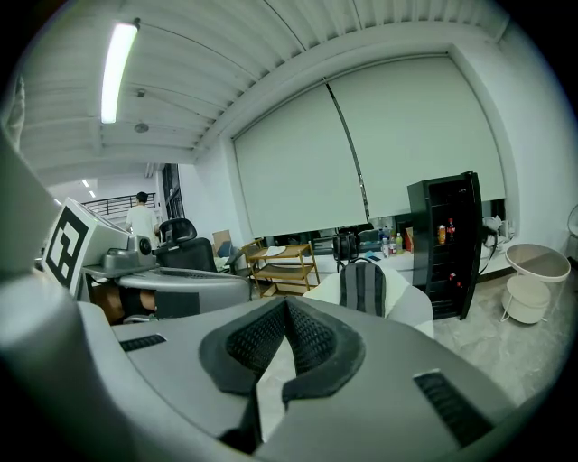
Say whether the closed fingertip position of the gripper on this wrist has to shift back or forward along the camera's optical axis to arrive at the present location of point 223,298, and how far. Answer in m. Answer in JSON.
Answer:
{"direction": "back", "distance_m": 0.018}

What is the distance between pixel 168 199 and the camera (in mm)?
4854

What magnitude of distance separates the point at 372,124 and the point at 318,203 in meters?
1.04

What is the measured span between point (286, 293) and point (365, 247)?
1.10 meters

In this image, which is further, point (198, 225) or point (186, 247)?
point (198, 225)

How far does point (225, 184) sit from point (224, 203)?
318mm

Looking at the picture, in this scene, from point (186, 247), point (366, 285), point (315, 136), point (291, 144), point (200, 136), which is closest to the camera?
point (366, 285)

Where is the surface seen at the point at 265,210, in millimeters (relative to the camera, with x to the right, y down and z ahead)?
(-305, -257, 1986)

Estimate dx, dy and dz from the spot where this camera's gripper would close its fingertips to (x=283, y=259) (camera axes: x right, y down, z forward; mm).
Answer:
(-45, 396, 1820)

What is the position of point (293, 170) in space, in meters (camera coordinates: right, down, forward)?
(0.090, -0.726, 1.630)

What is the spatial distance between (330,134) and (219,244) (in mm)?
2506

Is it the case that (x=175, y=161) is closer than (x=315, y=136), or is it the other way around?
(x=315, y=136)

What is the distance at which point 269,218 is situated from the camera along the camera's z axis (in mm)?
1974

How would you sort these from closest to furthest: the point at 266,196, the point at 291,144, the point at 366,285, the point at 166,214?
the point at 366,285
the point at 291,144
the point at 266,196
the point at 166,214

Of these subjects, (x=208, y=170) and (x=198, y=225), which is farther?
(x=198, y=225)

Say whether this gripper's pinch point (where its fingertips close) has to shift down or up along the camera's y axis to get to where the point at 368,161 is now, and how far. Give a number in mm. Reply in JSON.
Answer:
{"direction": "up", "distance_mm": 731}

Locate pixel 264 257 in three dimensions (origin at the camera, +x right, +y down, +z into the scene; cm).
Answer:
(-21.9, 28.6, 129.8)

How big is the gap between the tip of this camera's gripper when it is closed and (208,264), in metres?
1.02

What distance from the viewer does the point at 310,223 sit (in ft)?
5.43

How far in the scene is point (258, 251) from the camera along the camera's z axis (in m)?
1.58

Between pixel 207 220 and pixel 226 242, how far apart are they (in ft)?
2.95

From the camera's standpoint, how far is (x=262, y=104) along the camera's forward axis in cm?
149.3

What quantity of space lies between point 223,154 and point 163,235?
1.73 meters

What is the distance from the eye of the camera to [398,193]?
109.0 centimetres

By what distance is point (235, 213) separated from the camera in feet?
6.76

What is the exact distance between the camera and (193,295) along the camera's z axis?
0.07 m

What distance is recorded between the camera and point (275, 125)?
1.63 meters
